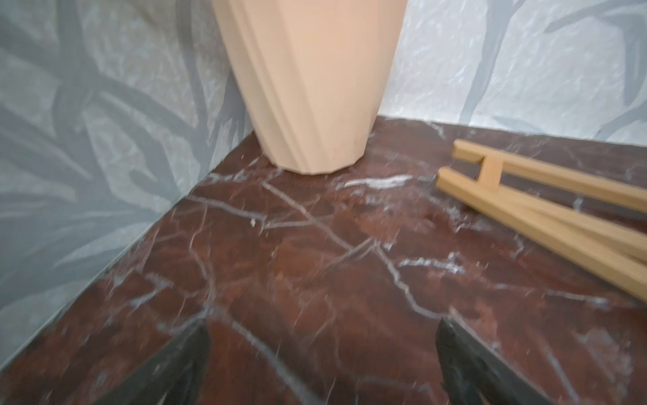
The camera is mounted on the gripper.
Prompt: Give a pixel on the peach flower pot, and its distance along the optical axis in centimetres. If something is missing from the image, reply "skip".
Response: (311, 88), 20.5 centimeters

